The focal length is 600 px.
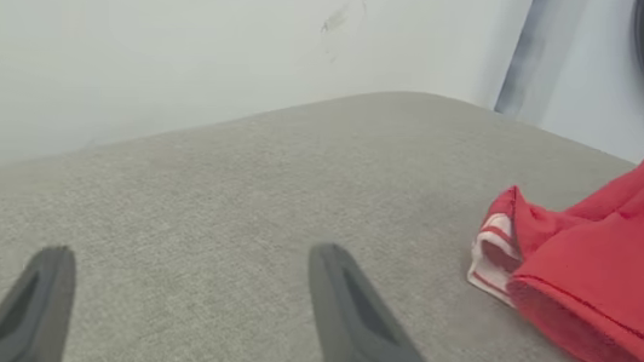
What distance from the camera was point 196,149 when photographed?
0.418m

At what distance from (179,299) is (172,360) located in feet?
0.123

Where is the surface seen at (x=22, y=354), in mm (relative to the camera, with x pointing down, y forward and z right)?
(23, 72, -39)

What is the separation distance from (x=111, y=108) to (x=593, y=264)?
487mm

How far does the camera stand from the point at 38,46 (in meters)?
0.524

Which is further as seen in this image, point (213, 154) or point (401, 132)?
point (401, 132)

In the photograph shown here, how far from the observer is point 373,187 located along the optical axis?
0.393 meters

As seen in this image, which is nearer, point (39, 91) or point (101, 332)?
point (101, 332)

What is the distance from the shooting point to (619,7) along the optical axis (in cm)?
103.3

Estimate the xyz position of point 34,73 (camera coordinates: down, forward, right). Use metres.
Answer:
(-0.104, 0.530, -0.270)

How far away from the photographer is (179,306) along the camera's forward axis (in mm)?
245

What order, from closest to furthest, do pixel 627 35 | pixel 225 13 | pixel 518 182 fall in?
pixel 518 182 → pixel 225 13 → pixel 627 35

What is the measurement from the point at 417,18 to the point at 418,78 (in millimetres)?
99

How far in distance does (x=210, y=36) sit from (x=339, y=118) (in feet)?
0.732

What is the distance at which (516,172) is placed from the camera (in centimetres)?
46.2

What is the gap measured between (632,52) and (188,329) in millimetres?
1007

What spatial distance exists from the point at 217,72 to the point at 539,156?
36.3 centimetres

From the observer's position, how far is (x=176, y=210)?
32.2 cm

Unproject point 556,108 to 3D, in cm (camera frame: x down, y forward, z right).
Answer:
(-12.8, 114.4, 40.9)

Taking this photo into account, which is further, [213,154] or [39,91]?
[39,91]

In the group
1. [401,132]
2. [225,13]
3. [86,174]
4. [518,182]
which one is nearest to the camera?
[86,174]

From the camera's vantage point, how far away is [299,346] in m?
0.238

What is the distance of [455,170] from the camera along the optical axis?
441 millimetres
